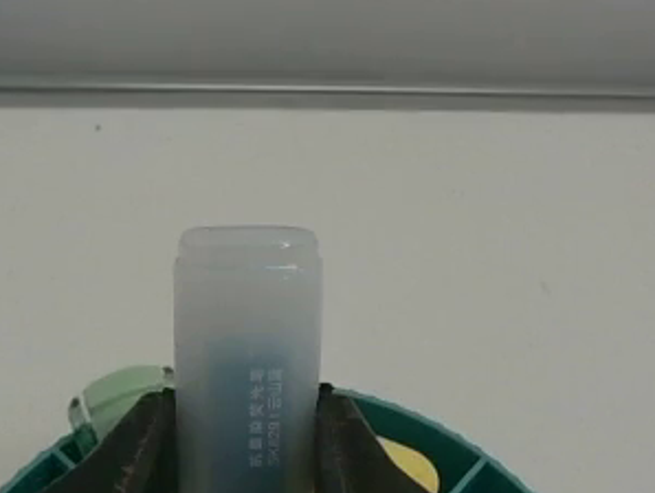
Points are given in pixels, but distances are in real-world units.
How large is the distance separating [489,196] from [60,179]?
0.715 ft

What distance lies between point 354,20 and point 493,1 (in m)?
0.09

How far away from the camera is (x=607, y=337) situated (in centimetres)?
39.2

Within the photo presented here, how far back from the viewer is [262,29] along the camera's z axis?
20.95 inches

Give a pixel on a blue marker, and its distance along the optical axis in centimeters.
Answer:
(247, 355), 13.3 centimeters

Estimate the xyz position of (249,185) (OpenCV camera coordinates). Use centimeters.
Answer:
(-3.9, -3.0, 43.3)

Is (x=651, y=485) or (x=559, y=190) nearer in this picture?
(x=651, y=485)

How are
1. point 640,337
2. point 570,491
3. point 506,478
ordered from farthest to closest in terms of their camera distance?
1. point 640,337
2. point 570,491
3. point 506,478

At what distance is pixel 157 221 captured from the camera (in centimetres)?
40.2

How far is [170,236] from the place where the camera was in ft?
1.30

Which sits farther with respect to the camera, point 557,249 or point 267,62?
point 267,62

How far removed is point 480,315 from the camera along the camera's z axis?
1.273ft

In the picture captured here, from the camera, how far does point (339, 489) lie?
99 mm

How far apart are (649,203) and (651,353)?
11.6 centimetres

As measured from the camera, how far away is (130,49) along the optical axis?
1.705 ft

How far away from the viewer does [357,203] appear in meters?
0.44

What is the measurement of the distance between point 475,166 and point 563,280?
0.09 meters

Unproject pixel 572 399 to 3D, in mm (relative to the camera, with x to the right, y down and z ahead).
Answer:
(102, 64, 360)
